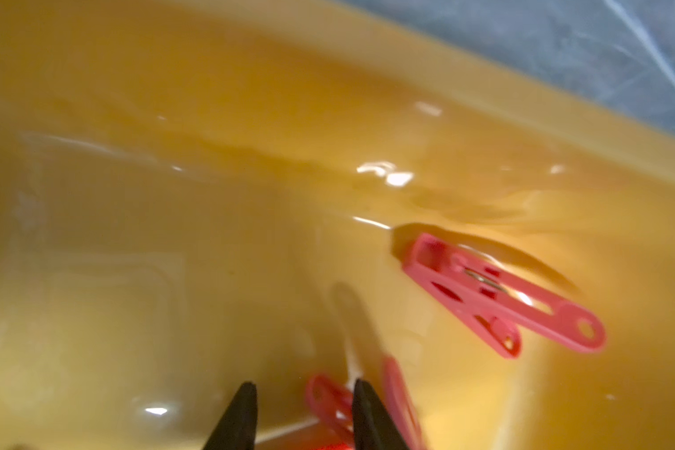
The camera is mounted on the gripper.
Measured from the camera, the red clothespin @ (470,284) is 9.3 cm away.
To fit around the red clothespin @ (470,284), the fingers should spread 2.4 cm.
